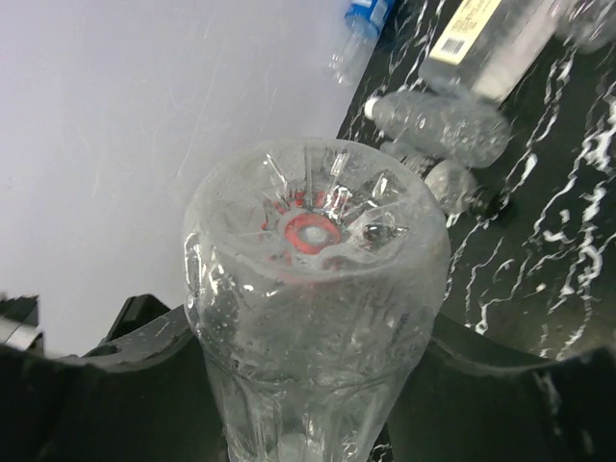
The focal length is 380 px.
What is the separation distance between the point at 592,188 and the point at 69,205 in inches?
24.67

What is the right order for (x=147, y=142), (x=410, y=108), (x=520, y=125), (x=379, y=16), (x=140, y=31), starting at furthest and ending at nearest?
(x=379, y=16), (x=147, y=142), (x=140, y=31), (x=410, y=108), (x=520, y=125)

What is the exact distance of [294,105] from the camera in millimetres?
648

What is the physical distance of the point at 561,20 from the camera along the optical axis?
376mm

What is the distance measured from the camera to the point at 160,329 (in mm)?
89

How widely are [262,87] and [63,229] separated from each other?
0.37m

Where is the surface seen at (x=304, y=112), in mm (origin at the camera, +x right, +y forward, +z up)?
(-13, 661, 216)

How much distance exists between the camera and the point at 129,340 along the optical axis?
83 millimetres

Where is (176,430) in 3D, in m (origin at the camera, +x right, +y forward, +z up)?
(-0.029, 0.080, -0.042)

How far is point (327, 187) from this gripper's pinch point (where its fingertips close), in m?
0.05

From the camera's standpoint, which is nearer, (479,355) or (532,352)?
(479,355)

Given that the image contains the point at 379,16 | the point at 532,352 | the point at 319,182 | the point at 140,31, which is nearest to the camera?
the point at 319,182

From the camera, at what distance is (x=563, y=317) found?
31.6cm

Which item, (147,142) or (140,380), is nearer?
(140,380)

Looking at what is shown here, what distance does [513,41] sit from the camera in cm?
37.5

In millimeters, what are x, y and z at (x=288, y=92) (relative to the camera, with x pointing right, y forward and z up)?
(-40, 636, 241)

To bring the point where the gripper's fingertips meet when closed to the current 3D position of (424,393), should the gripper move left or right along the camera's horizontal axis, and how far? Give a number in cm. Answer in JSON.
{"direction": "right", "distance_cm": 2.8}

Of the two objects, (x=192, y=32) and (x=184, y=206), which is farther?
(x=184, y=206)

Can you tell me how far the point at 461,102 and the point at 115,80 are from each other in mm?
447

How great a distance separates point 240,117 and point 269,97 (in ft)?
0.20

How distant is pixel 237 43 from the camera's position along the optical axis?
570 mm

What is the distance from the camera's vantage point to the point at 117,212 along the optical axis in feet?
1.87

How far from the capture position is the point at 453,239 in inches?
16.51

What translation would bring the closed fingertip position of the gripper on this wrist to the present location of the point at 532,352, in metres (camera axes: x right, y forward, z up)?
(0.196, 0.178, -0.084)

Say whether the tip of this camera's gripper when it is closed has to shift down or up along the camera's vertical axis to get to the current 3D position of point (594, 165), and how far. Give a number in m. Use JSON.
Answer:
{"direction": "up", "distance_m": 0.081}

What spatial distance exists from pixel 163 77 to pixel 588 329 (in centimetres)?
58.1

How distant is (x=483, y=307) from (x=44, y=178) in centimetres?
57.2
